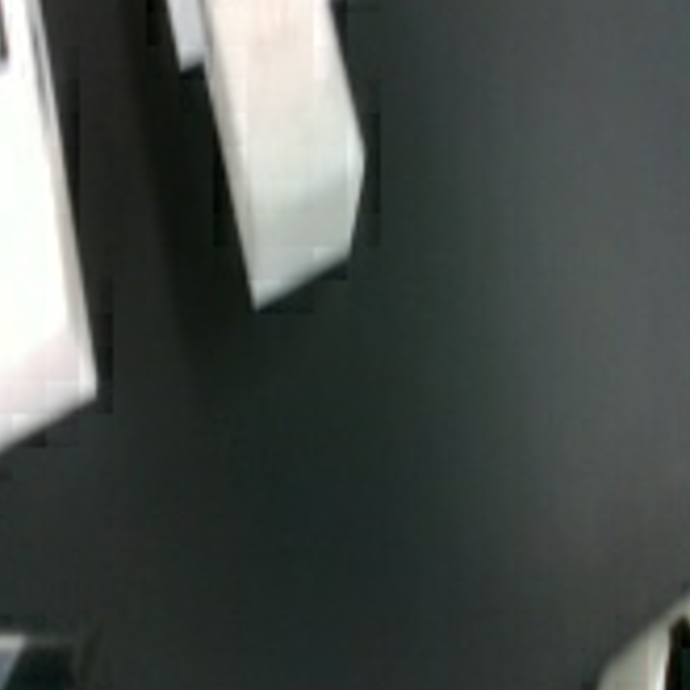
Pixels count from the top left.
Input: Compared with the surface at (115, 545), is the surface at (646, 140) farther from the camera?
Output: yes
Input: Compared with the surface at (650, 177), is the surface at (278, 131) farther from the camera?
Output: no
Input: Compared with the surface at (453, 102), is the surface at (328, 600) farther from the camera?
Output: no
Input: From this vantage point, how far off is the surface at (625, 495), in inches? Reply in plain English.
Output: The surface at (625, 495) appears at a camera distance of 7.6 in.
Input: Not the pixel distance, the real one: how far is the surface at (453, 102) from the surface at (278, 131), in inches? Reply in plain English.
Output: The distance from the surface at (453, 102) to the surface at (278, 131) is 2.5 in.
